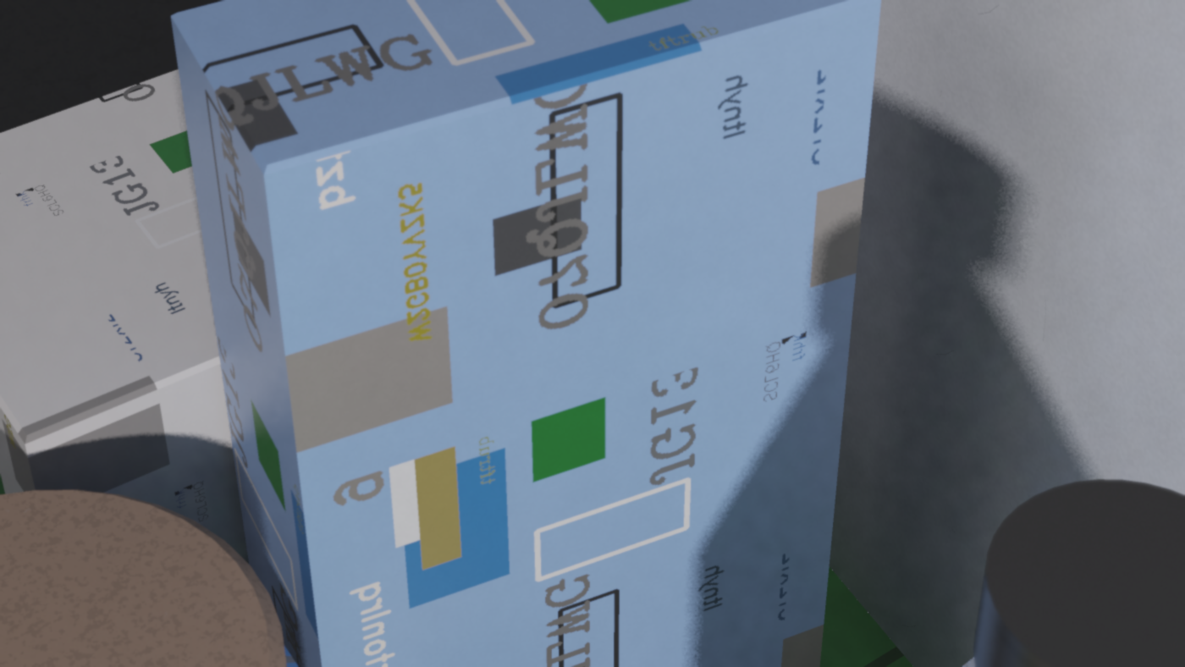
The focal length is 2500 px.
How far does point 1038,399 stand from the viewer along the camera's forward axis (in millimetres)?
404

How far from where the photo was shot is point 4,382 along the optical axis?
0.376 m

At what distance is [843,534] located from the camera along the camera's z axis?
0.487 meters

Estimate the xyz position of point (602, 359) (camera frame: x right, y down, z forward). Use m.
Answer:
(0.001, 0.004, 0.359)

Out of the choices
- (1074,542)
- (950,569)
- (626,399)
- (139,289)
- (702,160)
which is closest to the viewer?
(1074,542)

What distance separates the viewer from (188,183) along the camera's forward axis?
411 mm

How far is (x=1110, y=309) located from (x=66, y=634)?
0.160 meters

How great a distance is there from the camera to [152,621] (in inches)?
13.31

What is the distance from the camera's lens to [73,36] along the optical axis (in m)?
0.631

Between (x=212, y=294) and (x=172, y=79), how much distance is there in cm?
7.5

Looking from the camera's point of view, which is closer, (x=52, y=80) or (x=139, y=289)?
(x=139, y=289)

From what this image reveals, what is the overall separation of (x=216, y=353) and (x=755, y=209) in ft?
0.287

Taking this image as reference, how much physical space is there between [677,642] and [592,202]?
10.0cm

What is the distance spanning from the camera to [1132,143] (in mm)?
357

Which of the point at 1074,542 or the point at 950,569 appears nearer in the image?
the point at 1074,542

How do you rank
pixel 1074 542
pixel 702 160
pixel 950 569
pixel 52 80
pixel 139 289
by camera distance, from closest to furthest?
pixel 1074 542 < pixel 702 160 < pixel 139 289 < pixel 950 569 < pixel 52 80

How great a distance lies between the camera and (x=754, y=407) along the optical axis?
38.1cm

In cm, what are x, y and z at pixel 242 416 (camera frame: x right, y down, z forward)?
(-5.2, 1.2, 37.5)

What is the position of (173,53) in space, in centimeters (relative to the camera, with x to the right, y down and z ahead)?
(-10.5, -7.0, 62.6)

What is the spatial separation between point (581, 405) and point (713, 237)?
0.105ft

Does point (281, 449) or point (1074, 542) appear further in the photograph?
point (281, 449)

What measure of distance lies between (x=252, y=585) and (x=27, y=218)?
93 millimetres

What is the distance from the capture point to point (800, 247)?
36.2 centimetres
